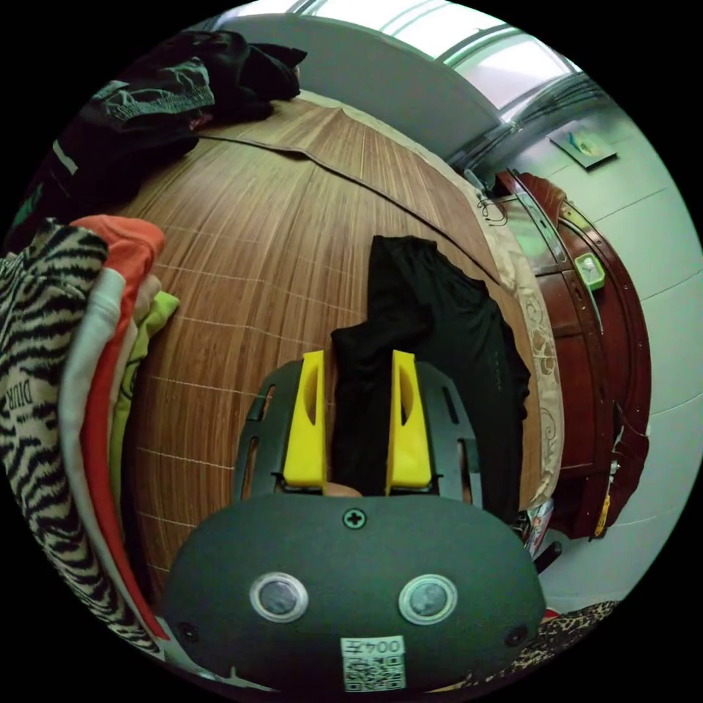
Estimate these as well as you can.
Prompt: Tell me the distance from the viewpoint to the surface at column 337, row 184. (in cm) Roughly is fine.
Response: 32

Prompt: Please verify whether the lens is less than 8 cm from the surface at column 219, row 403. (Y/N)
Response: N

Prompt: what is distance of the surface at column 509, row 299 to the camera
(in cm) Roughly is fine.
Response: 66

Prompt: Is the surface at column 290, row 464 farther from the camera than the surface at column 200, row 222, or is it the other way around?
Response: surface at column 200, row 222

